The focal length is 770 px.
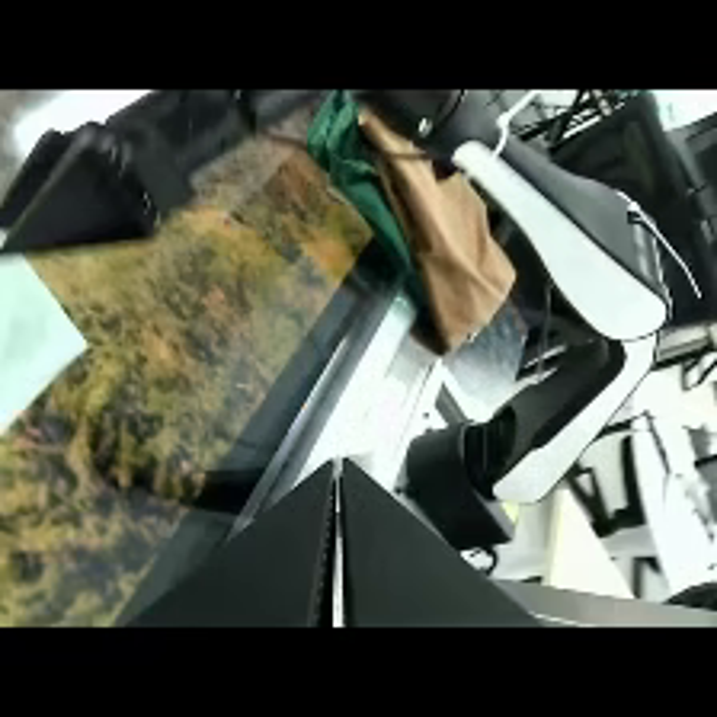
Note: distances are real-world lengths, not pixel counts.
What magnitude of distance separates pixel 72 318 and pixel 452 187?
0.582m

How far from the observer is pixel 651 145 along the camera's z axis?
154.1cm

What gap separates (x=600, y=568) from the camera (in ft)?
3.729

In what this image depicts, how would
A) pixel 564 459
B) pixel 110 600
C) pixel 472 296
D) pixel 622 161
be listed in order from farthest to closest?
pixel 622 161, pixel 472 296, pixel 564 459, pixel 110 600

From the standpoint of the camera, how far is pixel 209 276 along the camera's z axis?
2.370 ft

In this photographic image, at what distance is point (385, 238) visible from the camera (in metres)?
0.955

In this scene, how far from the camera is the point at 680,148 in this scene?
1.531 metres

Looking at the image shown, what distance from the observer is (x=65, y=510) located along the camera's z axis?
531mm

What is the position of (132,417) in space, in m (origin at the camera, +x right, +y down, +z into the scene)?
(-0.158, 0.037, 0.603)

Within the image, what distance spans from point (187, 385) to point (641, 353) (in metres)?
0.385

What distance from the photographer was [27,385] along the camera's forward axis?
1.724 feet

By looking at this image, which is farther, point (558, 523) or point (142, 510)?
point (558, 523)

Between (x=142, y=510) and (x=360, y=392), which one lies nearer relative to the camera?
(x=142, y=510)

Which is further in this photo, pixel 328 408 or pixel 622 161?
pixel 622 161

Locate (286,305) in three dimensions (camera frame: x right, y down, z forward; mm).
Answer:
(-50, -68, 805)

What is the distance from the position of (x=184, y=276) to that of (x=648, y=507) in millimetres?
1238

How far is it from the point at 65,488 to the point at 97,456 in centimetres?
3.8

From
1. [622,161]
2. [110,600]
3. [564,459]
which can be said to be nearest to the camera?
[110,600]

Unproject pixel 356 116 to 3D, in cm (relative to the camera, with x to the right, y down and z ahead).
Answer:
(2.8, -31.6, 95.4)

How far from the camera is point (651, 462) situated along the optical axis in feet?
5.561

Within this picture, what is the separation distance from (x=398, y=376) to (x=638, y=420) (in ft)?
3.254

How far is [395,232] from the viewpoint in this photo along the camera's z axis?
0.948 m

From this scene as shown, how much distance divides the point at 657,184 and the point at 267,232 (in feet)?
3.439
